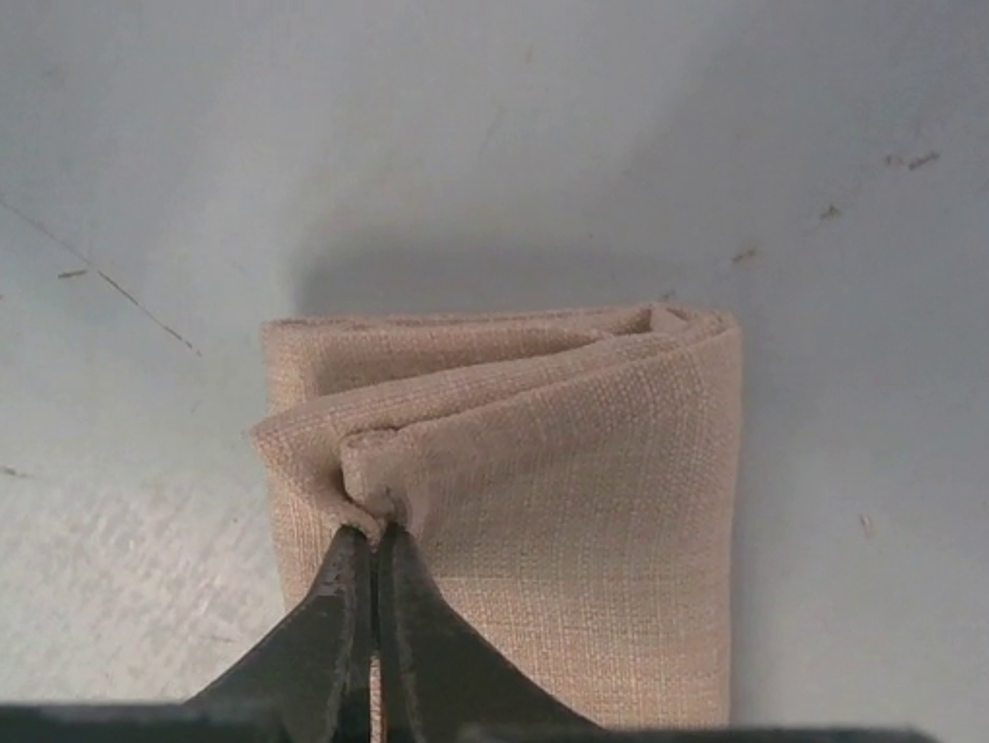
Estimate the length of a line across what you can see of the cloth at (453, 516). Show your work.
Actual span ≈ 8.2 cm
Endpoints: (272, 516), (732, 516)
Span in the image = 732 − 272 = 460 px
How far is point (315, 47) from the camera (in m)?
0.150
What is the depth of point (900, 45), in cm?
13.6
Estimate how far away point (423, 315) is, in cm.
16.0
